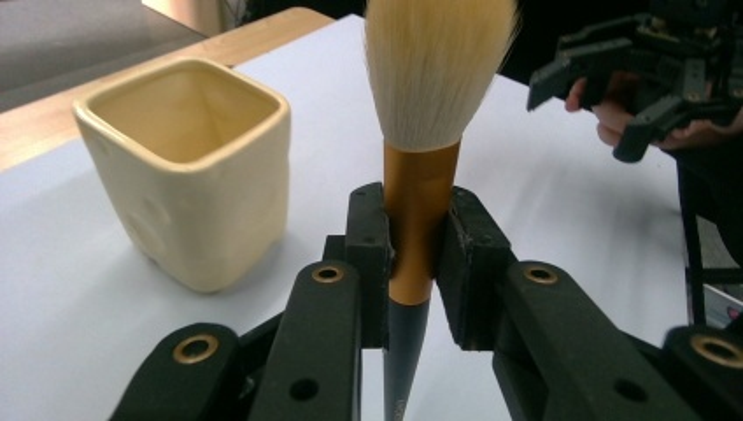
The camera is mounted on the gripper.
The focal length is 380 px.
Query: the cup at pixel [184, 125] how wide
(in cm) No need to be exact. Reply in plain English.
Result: The real-world width of the cup at pixel [184, 125] is close to 11 cm.
